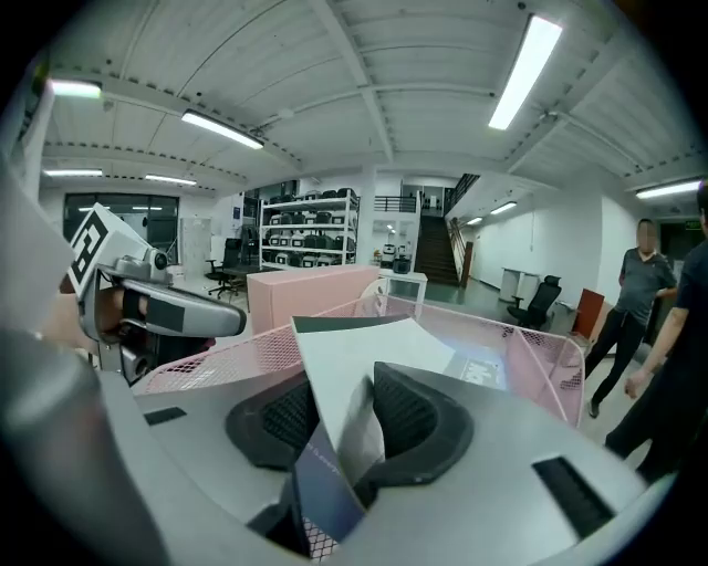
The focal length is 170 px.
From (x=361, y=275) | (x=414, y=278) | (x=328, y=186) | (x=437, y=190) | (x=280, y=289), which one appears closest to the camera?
(x=280, y=289)

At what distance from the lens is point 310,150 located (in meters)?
2.571

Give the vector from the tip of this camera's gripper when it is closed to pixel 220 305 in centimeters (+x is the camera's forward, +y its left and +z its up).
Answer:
(0.5, 9.7, 3.3)

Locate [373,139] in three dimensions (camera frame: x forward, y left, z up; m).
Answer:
(2.157, -0.332, 2.197)

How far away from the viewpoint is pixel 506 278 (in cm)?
285.4

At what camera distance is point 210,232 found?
13.674 feet

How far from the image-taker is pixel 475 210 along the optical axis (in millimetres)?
4216

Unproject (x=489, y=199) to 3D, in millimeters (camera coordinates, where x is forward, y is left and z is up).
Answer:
(3330, -3520, 2068)

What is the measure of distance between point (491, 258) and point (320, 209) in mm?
4694

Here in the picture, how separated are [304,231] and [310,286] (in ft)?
11.868

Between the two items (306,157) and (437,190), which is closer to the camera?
(306,157)

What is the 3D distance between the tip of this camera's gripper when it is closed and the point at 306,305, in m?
0.096

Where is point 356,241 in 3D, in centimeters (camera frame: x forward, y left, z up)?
(293.2, -8.2, 68.8)

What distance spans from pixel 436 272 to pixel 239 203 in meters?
7.004

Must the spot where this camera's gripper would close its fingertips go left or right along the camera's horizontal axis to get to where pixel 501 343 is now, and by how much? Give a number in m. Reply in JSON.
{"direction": "right", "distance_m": 0.216}

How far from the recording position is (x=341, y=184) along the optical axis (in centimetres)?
500.6

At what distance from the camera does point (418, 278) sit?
2205 millimetres

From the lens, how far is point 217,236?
4.490 m

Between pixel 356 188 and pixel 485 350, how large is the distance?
559.1cm

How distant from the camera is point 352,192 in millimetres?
2464

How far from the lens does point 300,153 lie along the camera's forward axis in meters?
2.643

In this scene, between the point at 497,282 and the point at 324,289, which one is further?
the point at 497,282

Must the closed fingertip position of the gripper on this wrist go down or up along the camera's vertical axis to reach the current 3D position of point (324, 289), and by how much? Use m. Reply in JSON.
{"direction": "up", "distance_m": 0.042}

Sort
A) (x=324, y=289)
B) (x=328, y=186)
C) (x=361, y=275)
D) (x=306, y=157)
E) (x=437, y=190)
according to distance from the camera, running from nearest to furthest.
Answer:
(x=324, y=289) < (x=361, y=275) < (x=306, y=157) < (x=328, y=186) < (x=437, y=190)

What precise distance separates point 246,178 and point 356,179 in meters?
3.246

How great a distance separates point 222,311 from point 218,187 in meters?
6.087

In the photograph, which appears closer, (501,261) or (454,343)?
(454,343)
